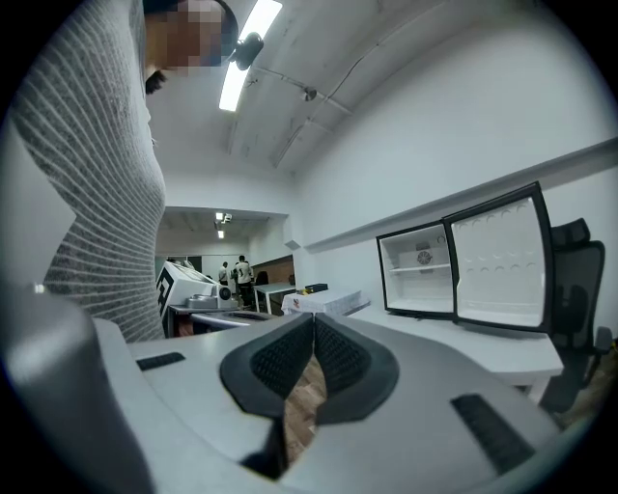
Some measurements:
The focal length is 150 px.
Operator: What's the additional depth of the surface at (264,147) compared with the surface at (266,118)? Answer in a sentence.
Robot: The surface at (264,147) is 0.62 m farther back.
Operator: Has the surface at (357,262) got more than 3.5 m of space between it and the camera? (Y/N)
Robot: N
Operator: Is the surface at (279,295) nearer than 6 m to the camera or not? (Y/N)
Robot: Y
Operator: Depth reading at the surface at (326,213)? Answer in a sentence.
Robot: The surface at (326,213) sits about 2.11 m away.
Operator: What's the depth of the surface at (294,162) in this frame? Tell me briefly.
Robot: 2.70 m from the camera.
